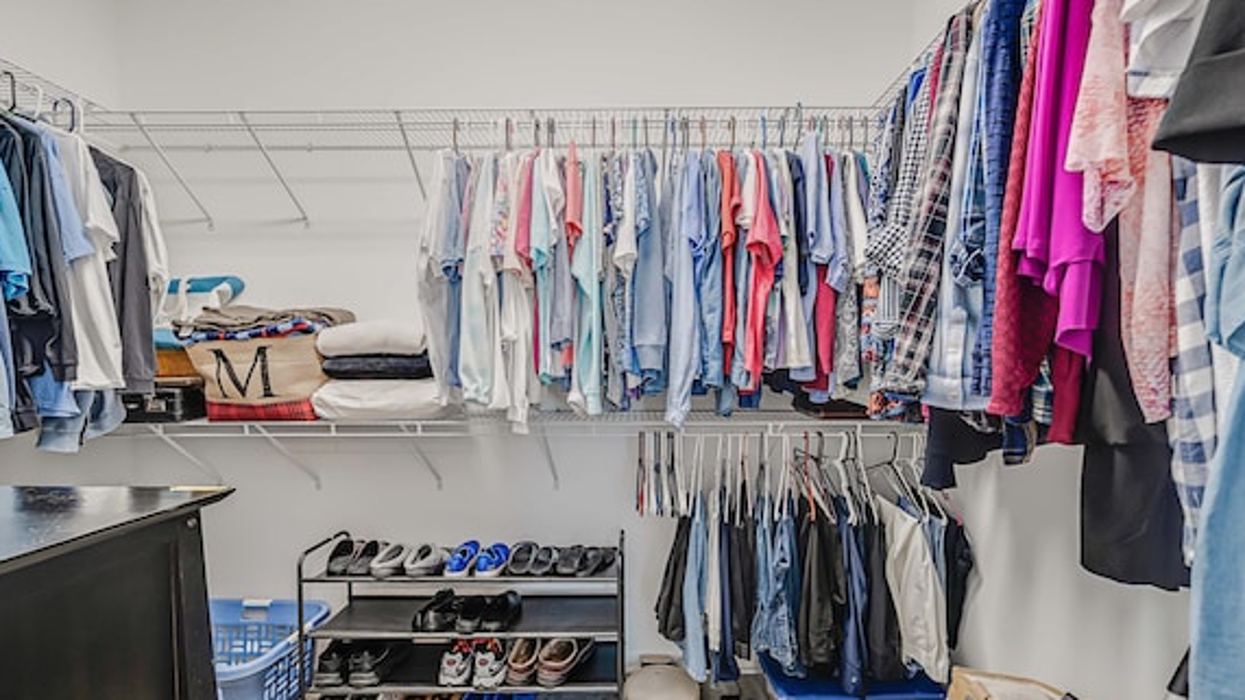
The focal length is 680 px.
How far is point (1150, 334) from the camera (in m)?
0.822
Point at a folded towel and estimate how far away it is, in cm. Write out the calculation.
Location: (376, 400)
Opposite edges: (315, 402), (434, 400)
Apparent span = √((434 - 315)² + (402 - 400)²) = 119 px
Actual span ≈ 30.5 cm
Distance = focal length × actual span / apparent span = 680 × 30.5 / 119 = 174.3 cm
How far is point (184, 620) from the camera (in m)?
0.883
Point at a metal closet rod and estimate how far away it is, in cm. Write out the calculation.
Location: (465, 136)
Opposite edges: (99, 136), (871, 123)
Apparent span = √((871 - 99)² + (136 - 123)²) = 772 px
Actual span ≈ 224.5 cm
Distance = focal length × actual span / apparent span = 680 × 224.5 / 772 = 197.7 cm
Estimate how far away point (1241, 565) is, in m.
0.687
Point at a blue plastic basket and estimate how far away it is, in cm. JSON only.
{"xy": [258, 661], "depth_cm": 173.3}
